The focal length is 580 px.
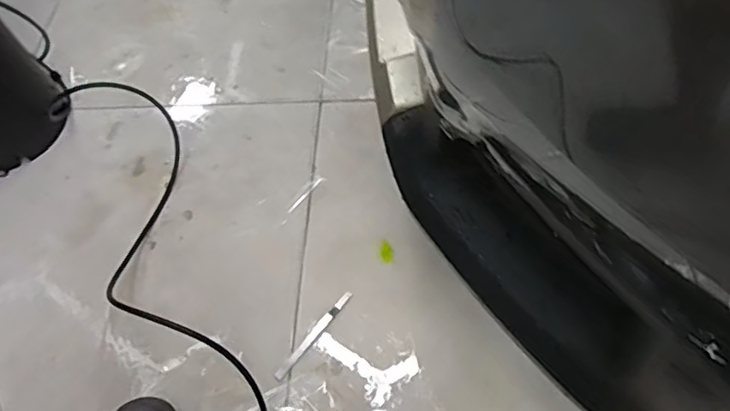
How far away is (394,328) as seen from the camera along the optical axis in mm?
794

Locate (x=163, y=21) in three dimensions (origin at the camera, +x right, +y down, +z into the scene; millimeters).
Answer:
(-385, -351, 1103)

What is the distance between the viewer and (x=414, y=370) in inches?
30.67

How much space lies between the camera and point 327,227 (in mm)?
883

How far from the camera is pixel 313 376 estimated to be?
774 millimetres

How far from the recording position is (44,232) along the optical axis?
98.0 cm

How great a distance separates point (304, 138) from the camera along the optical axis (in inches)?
38.23

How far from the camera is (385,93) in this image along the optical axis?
0.640 meters

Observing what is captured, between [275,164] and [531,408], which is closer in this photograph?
[531,408]

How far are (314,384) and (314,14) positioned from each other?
709mm

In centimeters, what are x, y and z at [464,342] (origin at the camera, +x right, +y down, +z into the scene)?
(13.5, 18.5, 78.3)

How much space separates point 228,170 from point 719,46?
72.7cm

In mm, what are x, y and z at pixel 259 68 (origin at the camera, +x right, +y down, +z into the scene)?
(-197, -255, 1076)

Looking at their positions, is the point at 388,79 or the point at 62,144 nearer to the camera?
the point at 388,79

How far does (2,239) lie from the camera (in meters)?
1.005

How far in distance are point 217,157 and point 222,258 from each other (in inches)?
7.38

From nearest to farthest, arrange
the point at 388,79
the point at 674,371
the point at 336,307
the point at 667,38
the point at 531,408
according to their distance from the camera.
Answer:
the point at 674,371 < the point at 667,38 < the point at 388,79 < the point at 531,408 < the point at 336,307

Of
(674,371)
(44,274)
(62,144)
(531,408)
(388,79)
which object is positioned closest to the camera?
(674,371)

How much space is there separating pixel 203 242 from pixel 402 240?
30.4cm

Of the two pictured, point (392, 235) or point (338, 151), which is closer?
point (392, 235)

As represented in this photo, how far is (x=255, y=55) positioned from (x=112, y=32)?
28.7cm

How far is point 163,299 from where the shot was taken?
821 millimetres

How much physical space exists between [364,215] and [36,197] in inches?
23.53
